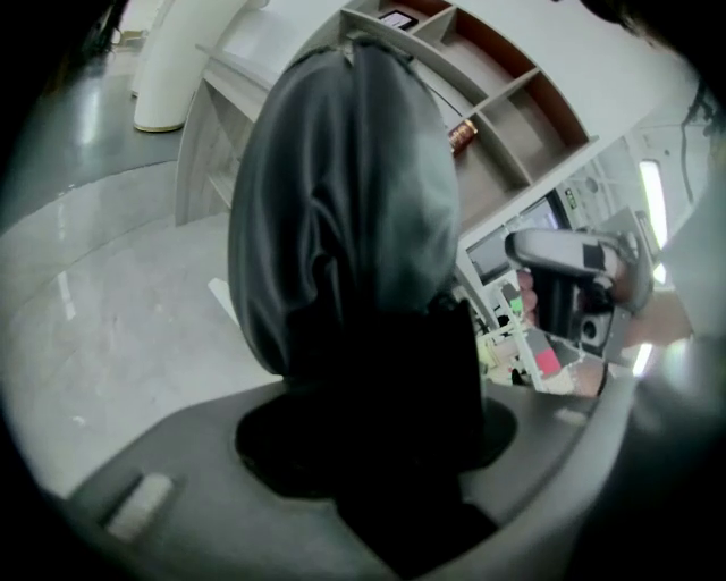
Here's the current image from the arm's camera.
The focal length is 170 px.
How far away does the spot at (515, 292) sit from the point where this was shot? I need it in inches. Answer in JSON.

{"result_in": 112.2}

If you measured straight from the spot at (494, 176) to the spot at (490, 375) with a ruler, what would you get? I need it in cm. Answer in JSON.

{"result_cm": 370.8}

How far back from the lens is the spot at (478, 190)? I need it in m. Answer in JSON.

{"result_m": 0.496}

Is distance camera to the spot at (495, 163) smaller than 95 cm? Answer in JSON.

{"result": true}

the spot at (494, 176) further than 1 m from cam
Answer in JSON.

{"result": false}

